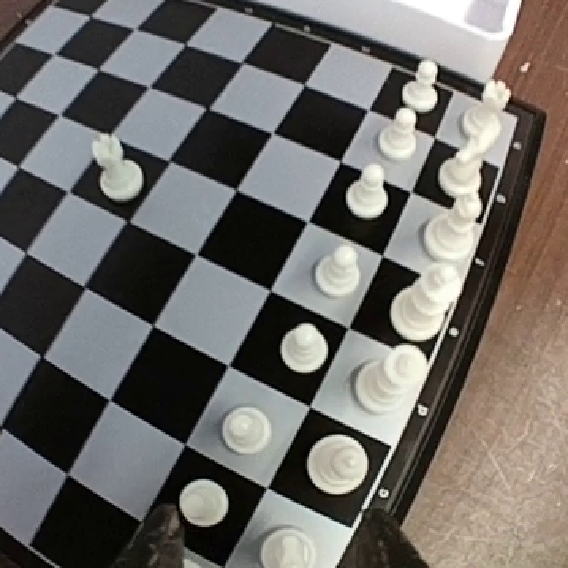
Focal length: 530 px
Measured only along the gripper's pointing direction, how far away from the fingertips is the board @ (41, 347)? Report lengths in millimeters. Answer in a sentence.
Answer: The gripper's remaining advance to be level with the board @ (41, 347) is 93 mm.
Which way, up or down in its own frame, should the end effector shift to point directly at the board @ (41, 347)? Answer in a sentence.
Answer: For pointing at the board @ (41, 347), the required vertical shift in the end effector's frame is down.
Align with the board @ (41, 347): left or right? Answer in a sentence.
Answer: To grasp the board @ (41, 347), the jaws have to slide left.
